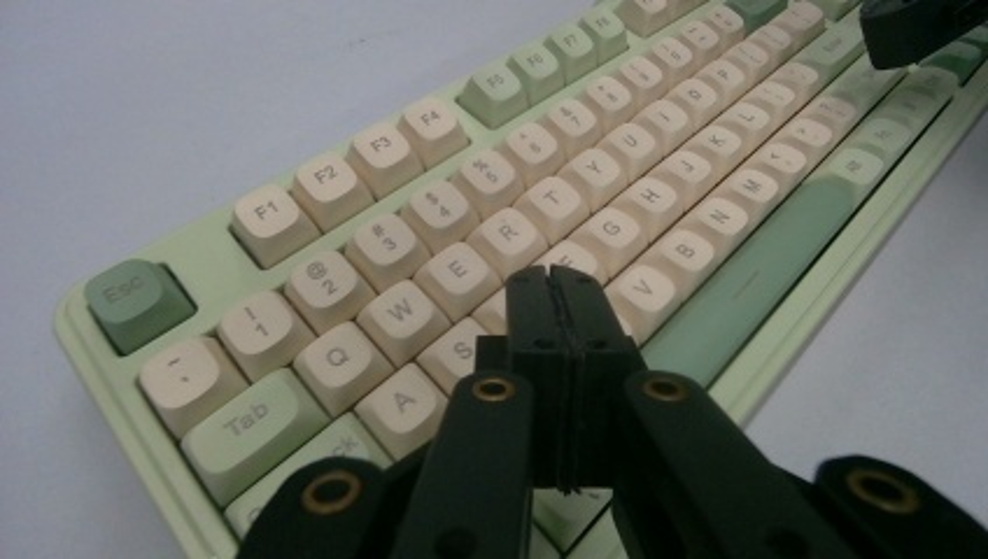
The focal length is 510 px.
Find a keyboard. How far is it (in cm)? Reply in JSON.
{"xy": [681, 150], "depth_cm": 17.0}
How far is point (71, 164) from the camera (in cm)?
19.7
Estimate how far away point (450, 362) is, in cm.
12.1
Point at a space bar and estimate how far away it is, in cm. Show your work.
Location: (690, 350)
Edge pixels: (731, 259), (776, 302)
Apparent size = sqrt((776 - 731)^2 + (302 - 259)^2) = 62 px
True size: about 1.7 cm
Distance from the camera = focal length * true size / apparent size = 510 * 1.7 / 62 = 14.0 cm
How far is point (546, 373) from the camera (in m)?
0.077
